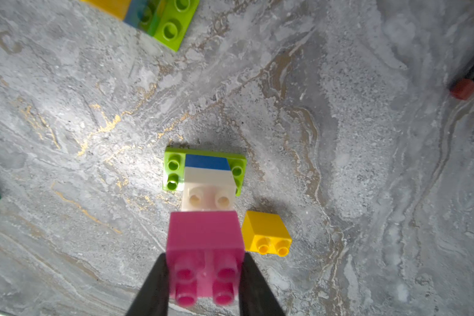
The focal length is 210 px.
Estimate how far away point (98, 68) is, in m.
0.140
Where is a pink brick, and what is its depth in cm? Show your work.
Pixel: (204, 240)
Edges: (166, 259), (243, 258)
Apparent size = √((243 - 166)² + (259 - 258)²) = 77 px
Real size ≈ 3.1 cm
Depth = focal length × real size / apparent size = 210 × 3.1 / 77 = 8.5 cm
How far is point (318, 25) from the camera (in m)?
0.138
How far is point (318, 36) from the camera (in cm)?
14.1
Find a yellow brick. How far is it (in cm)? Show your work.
Pixel: (265, 234)
Edges: (264, 254), (270, 213)
Apparent size = √((270 - 264)² + (254 - 213)²) = 41 px
Real size ≈ 3.4 cm
Depth = focal length × real size / apparent size = 210 × 3.4 / 41 = 17.4 cm
